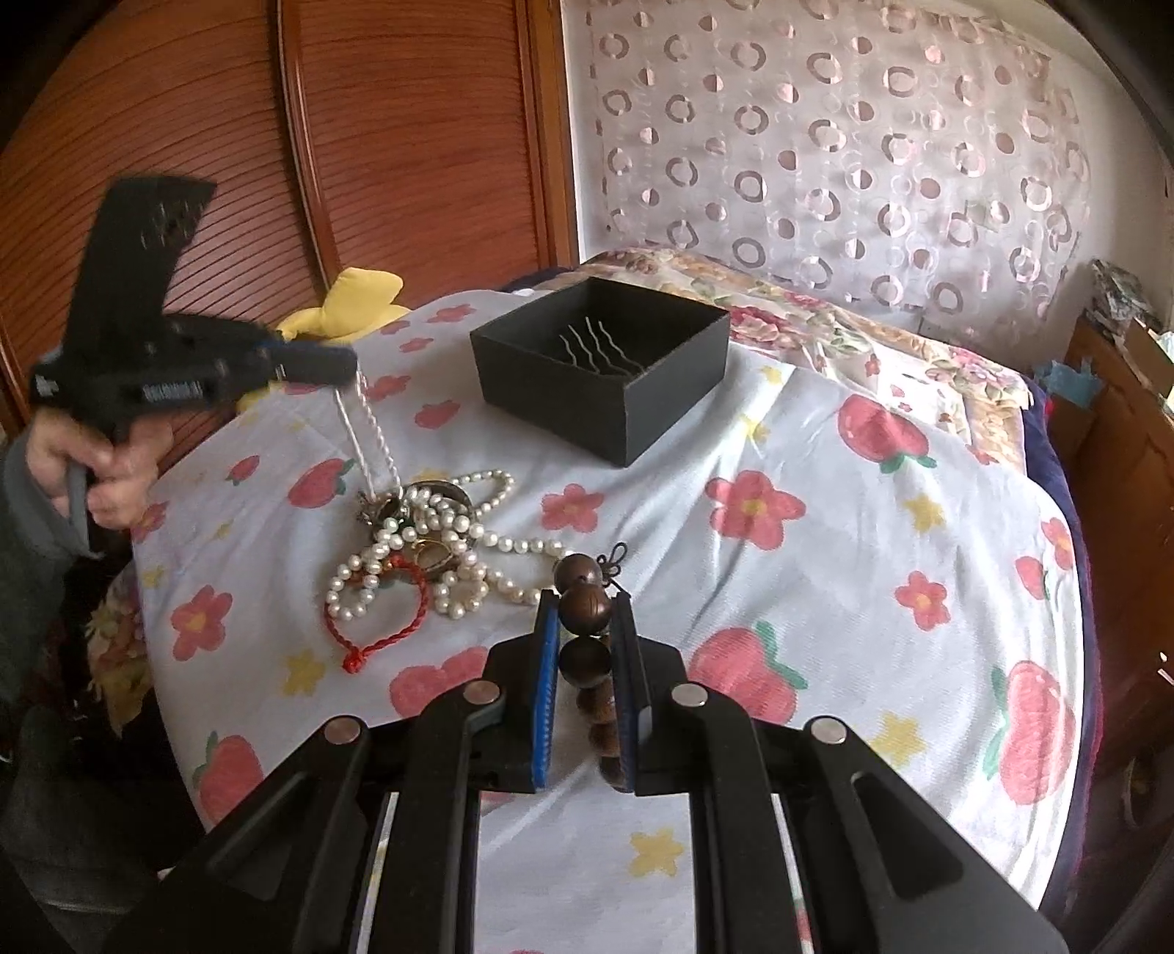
Input: After a pan to centre the yellow plush toy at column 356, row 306 that stops halfway, on which side of centre does the yellow plush toy remain, left or right?
Output: left
Input: Starting from the middle of the photo, should the arm slide right or left to avoid the yellow plush toy?
Output: right
